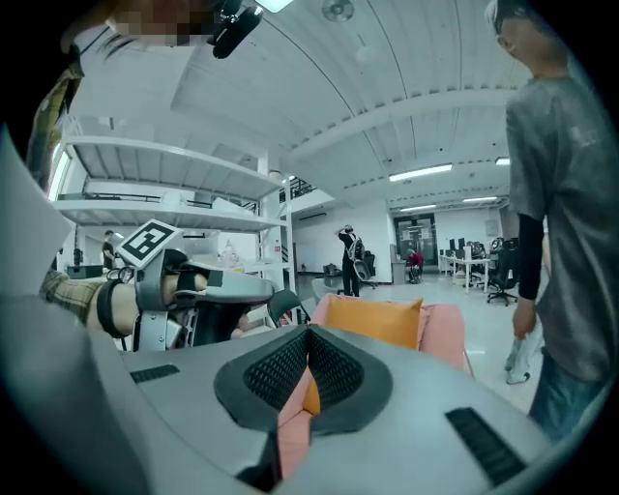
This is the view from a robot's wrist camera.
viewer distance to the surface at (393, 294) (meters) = 3.28
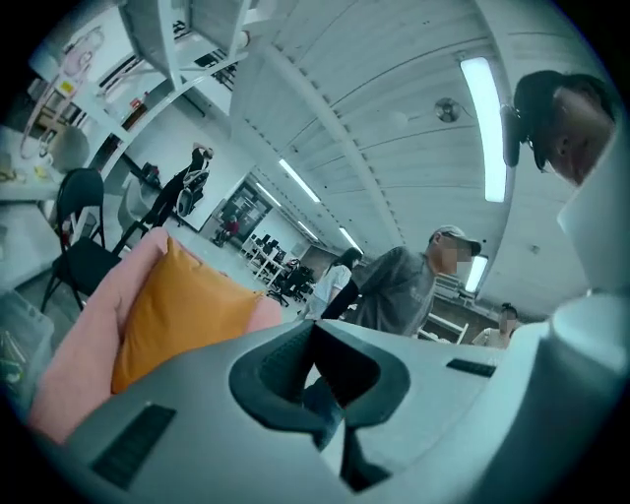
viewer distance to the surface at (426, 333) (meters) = 2.66
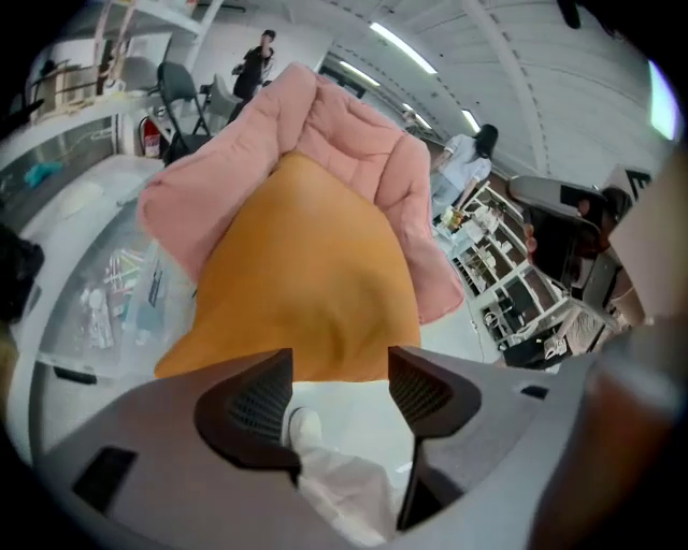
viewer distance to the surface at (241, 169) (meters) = 0.21
